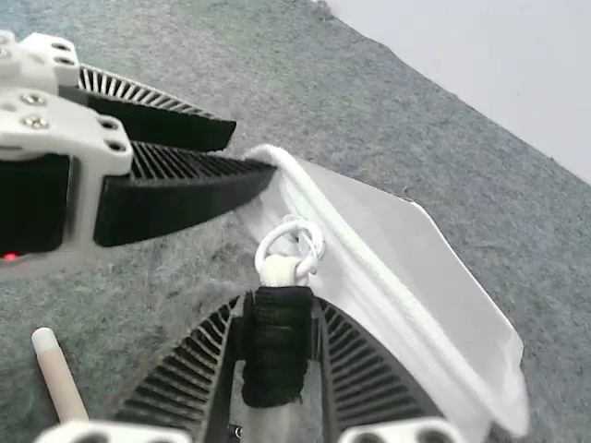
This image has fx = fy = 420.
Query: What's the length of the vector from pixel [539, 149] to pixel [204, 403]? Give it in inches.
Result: Best guess: 19.9in.
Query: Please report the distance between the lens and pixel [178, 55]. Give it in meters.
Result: 0.443m.
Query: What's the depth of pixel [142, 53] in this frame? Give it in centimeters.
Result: Its depth is about 43.5cm.
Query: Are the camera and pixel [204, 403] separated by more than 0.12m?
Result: Nope
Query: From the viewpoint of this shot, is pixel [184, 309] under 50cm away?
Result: Yep
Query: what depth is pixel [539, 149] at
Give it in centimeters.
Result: Pixel [539, 149] sits about 48.0cm away.
